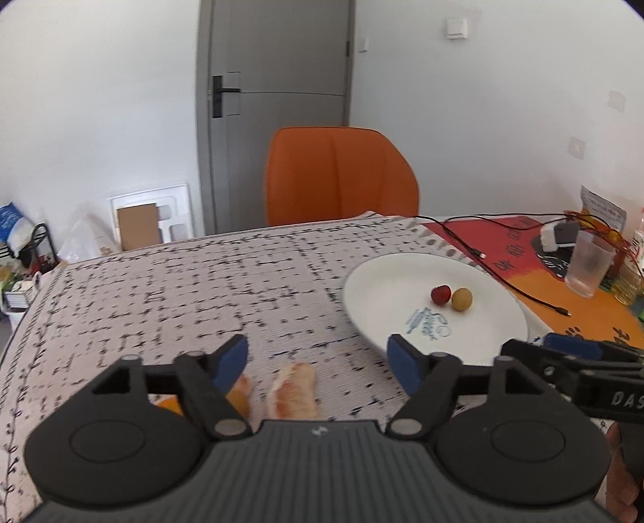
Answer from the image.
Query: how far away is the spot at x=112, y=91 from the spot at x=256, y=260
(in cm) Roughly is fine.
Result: 147 cm
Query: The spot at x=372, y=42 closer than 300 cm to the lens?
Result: yep
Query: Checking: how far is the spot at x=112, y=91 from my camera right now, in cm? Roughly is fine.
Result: 105 cm
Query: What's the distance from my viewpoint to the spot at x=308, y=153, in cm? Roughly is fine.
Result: 73 cm
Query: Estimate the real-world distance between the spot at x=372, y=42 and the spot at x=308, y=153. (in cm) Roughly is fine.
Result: 106 cm
